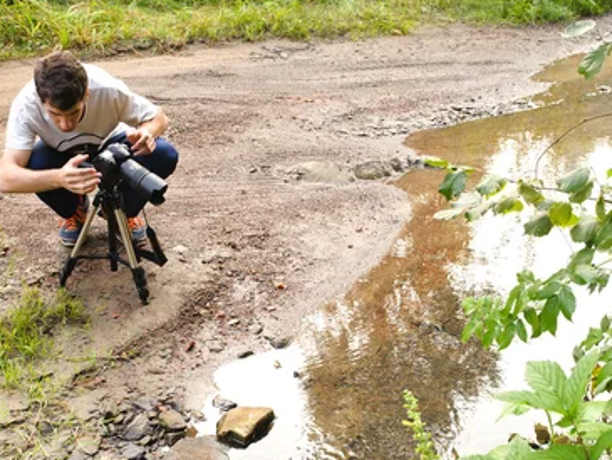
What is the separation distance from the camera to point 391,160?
5331 millimetres

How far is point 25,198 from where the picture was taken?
190 inches

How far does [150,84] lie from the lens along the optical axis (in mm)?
6616

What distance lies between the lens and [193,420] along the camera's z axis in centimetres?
303

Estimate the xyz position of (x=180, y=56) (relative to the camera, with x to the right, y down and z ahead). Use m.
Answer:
(-1.22, -1.68, 7.39)

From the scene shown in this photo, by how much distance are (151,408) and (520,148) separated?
12.0 ft

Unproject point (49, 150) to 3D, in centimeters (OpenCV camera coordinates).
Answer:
(-125, -39, 372)

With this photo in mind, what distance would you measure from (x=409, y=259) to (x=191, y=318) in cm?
125

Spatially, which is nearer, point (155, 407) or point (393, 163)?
point (155, 407)

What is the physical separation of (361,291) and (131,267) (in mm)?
1161

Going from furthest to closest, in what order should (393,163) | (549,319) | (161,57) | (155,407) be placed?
1. (161,57)
2. (393,163)
3. (155,407)
4. (549,319)

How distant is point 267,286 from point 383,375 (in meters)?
0.99

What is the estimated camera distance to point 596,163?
521cm

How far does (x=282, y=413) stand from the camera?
9.95ft

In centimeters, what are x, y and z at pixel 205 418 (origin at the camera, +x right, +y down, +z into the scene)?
(-41, 77, 304)

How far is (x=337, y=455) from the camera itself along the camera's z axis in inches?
109

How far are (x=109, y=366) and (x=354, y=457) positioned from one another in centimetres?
123

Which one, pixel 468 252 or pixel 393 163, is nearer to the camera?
pixel 468 252

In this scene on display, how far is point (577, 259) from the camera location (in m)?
1.83

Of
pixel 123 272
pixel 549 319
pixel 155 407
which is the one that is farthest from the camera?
pixel 123 272

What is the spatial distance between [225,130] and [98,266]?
2.15m

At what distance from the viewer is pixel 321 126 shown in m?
6.00

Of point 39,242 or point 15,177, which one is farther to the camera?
point 39,242
